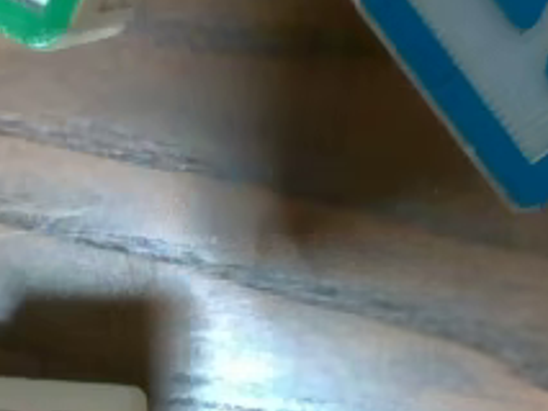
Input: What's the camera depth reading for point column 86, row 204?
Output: 121 mm.
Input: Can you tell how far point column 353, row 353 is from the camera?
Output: 125 mm.
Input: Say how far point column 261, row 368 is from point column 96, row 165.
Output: 39 mm.
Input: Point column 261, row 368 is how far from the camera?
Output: 126 mm.
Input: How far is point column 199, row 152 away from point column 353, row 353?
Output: 37 mm.
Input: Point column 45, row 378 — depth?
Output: 129 mm.
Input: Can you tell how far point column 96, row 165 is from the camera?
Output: 120 mm.
